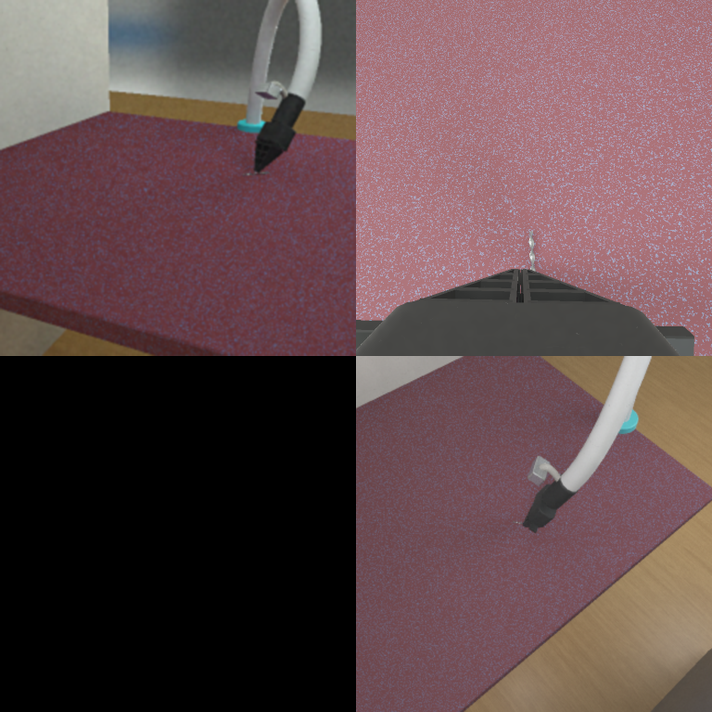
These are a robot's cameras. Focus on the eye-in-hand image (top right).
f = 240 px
Next: pixel column 541, row 224 or pixel column 367, row 12, which is closer to the camera?
A. pixel column 541, row 224
B. pixel column 367, row 12
-> A
How much more remote from the camera is pixel column 534, row 50 than pixel column 671, row 104?
A. 17.3 inches
B. 4.5 inches
C. 8.8 inches
D. 2.3 inches
-> D
What depth would a depth sensor at the camera report for pixel column 449, row 43?
A. 11.2 inches
B. 17.4 inches
-> A
depth of pixel column 616, row 79
A. 8.7 inches
B. 18.2 inches
C. 4.2 inches
D. 38.0 inches
-> A
Check whether the distance from the camera to pixel column 501, row 228 exceeds 3 inches.
A. Yes
B. No
-> A
Please determine how far apart pixel column 449, row 43 and pixel column 534, row 50 are.
A. 2.3 inches
B. 4.3 inches
C. 1.2 inches
-> B
Let me check the distance from pixel column 501, row 228 to pixel column 616, row 79.
A. 6.7 inches
B. 12.1 inches
-> A
